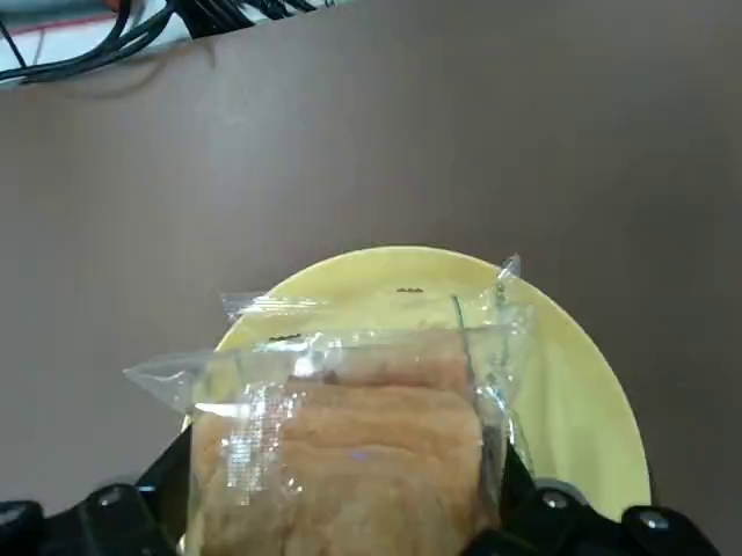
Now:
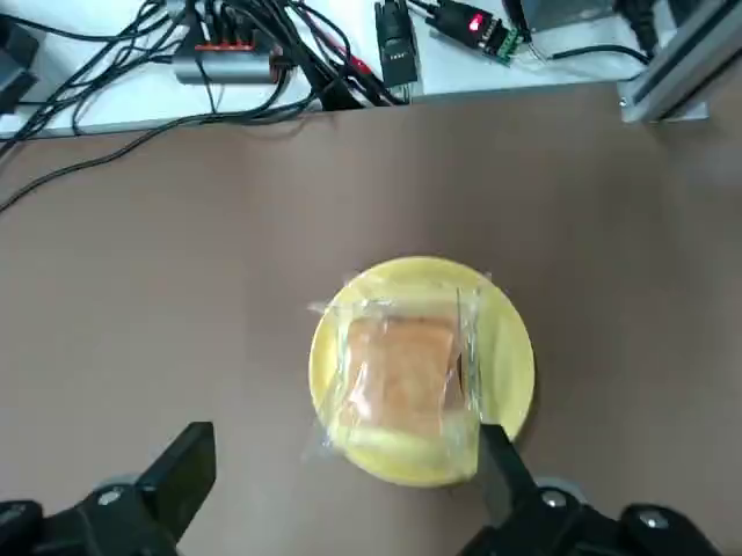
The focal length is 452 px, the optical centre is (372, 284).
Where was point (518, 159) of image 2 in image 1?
[531, 56]
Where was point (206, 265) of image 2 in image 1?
[6, 319]
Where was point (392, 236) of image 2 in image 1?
[324, 221]
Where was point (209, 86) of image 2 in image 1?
[9, 30]
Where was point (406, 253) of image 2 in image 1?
[352, 246]
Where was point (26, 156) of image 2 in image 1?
out of view
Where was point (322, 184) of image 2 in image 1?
[197, 153]
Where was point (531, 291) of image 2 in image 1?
[601, 284]
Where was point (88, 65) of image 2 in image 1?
out of view
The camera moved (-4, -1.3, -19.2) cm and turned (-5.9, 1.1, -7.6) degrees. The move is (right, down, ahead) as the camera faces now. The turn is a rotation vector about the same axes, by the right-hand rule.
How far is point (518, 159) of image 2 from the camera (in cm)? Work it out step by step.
Match in image 1: (531, 56)
Lens distortion: small
Corrected for the turn = (531, 56) rotated by (5.9, -1.1, 7.6) degrees = (563, 21)
Shift in y = 21 - 159 = -138 px
Pixels from centre = 21 - 284 = -263 px
Depth = (focal length * move down - pixels from centre * move ahead) / shift = (452 * (-1.3) - (-263) * (-19.2)) / (-138) = (-587.6 - 5049.6) / (-138) = -5637.2 / (-138) = 40.8 cm
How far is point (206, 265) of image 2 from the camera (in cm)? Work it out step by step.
Match in image 1: (6, 319)
Lens distortion: small
Corrected for the turn = (6, 319) rotated by (5.9, -1.1, 7.6) degrees = (-8, 223)
Shift in x = -8 - 206 = -214 px
Pixels from centre = -8 - 372 = -380 px
Depth = (focal length * move right - pixels from centre * move ahead) / shift = (452 * (-4) - (-380) * (-19.2)) / (-214) = (-1808 - 7296) / (-214) = -9104 / (-214) = 42.5 cm
